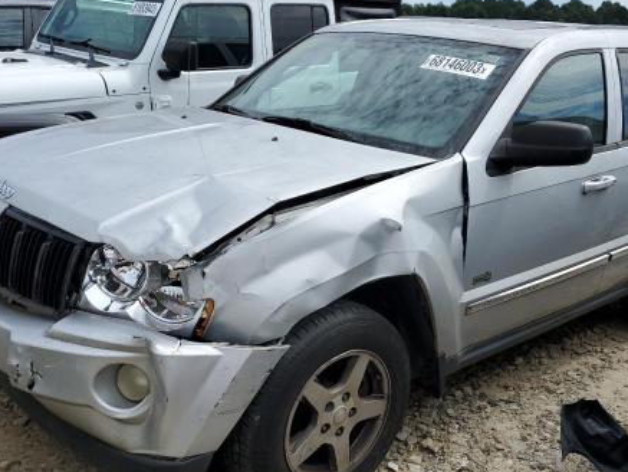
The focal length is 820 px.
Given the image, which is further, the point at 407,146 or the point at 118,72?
the point at 118,72

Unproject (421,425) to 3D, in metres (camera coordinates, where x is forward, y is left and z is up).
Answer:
(3.65, -0.48, -0.85)

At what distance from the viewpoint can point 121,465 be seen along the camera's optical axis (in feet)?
8.32

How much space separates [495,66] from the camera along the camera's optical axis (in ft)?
11.6

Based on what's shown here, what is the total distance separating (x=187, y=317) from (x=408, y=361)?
1004 mm

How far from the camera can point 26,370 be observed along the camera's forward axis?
102 inches

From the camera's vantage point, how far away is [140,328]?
8.04 ft

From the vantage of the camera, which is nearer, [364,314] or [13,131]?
[364,314]

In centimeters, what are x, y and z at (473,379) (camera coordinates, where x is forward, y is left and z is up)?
(414, -81, -73)

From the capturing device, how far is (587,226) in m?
3.85

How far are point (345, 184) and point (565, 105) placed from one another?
4.76 ft

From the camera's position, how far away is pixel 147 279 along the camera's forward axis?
97.5 inches

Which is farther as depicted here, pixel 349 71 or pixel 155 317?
pixel 349 71

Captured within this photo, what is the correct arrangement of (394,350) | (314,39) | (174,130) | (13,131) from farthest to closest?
1. (13,131)
2. (314,39)
3. (174,130)
4. (394,350)

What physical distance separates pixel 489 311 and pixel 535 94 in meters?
0.97

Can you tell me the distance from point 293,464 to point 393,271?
29.6 inches

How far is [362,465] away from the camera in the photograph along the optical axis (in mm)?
3067

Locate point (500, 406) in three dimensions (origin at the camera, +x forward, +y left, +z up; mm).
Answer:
(3881, -895, -815)

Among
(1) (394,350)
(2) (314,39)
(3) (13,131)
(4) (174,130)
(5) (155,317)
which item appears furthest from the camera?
(3) (13,131)

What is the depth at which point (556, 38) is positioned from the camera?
12.3 ft

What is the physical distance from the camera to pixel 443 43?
379cm

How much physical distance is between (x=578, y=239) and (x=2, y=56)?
16.1 feet

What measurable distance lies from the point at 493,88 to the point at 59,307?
1962mm
